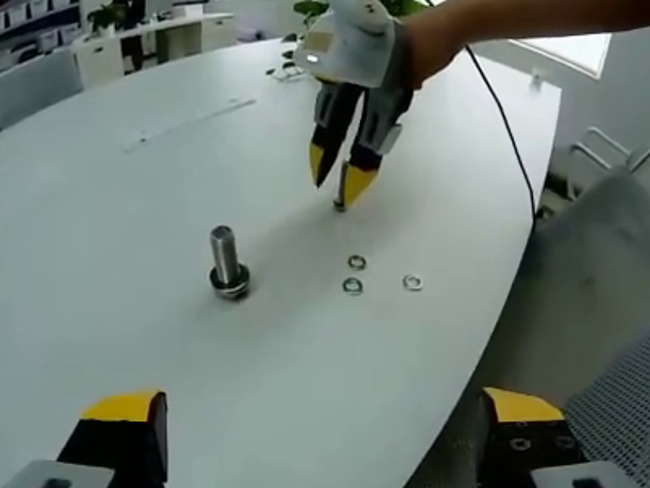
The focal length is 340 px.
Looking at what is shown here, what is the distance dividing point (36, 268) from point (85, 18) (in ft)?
15.84

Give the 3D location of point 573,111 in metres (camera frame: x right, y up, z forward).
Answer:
(1.704, 0.909, 1.770)

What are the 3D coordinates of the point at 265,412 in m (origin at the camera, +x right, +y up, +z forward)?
(-0.042, -0.119, 0.219)

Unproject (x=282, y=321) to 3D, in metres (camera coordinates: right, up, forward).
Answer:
(-0.035, -0.064, 0.278)

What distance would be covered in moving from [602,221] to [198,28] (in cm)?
339.7

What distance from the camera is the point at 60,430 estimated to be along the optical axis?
0.17 meters

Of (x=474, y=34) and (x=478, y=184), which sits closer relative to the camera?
(x=474, y=34)

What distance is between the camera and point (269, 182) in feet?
1.42

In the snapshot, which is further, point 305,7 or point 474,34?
point 305,7

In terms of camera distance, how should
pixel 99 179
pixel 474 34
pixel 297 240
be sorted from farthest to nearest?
pixel 99 179 > pixel 297 240 > pixel 474 34

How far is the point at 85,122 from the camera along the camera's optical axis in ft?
1.97

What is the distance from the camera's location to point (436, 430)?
0.21 metres

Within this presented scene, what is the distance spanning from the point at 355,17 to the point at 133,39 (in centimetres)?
328.8

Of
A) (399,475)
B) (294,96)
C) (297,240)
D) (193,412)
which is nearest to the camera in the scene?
(399,475)

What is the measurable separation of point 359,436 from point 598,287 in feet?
0.87

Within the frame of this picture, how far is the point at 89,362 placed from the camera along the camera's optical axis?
22.4cm

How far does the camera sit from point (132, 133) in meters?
0.54

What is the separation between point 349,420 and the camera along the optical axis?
21.9 centimetres

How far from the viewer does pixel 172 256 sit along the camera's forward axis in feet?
1.06

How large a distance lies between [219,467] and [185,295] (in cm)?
15.6

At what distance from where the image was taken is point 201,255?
0.33m

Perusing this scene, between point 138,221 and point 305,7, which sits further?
point 305,7

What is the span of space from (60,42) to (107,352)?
4.86m
